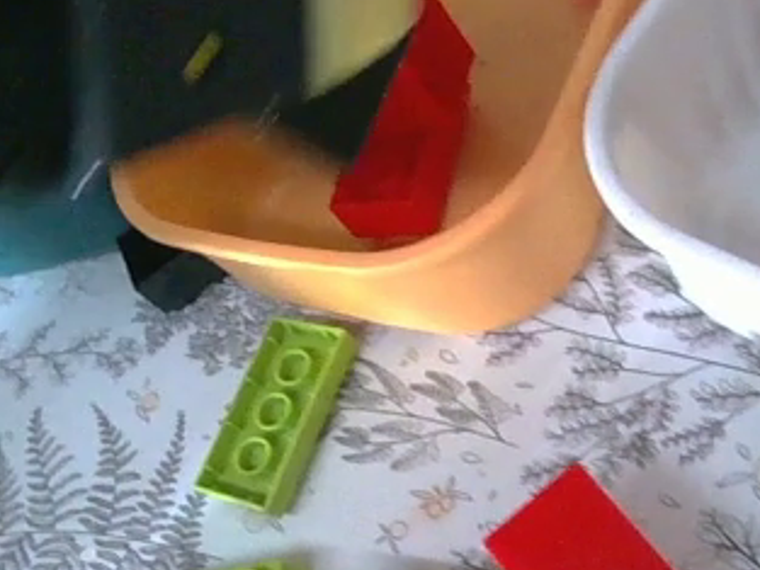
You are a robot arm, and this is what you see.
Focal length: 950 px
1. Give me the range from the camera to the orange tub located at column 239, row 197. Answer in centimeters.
Looks like 35.4 cm.
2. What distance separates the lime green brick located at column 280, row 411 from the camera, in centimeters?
Maybe 31.3 cm.
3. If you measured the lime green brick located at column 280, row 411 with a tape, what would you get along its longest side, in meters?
It comes to about 0.063 m.
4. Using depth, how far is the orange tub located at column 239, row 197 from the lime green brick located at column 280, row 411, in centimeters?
Approximately 9.1 cm.
